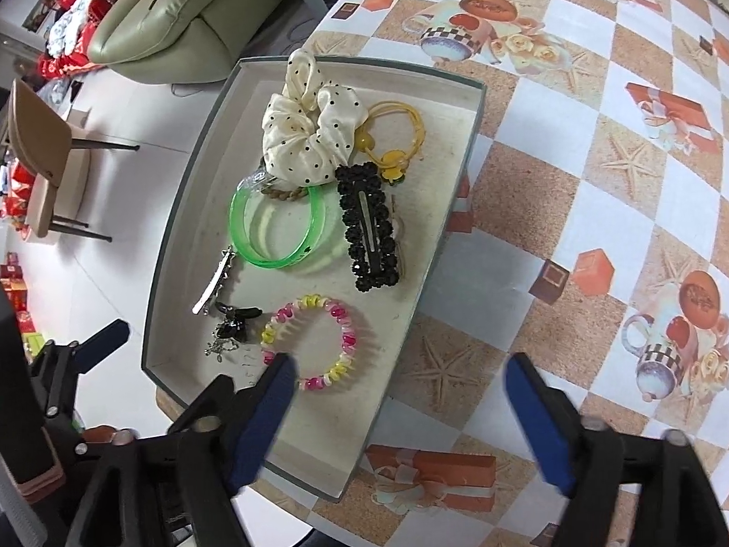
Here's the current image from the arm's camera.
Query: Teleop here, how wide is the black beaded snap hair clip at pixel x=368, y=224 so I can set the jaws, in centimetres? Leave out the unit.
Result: 2.8
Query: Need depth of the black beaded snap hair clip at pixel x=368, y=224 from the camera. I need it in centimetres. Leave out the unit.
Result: 19.5
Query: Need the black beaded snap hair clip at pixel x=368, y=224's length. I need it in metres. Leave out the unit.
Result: 0.078
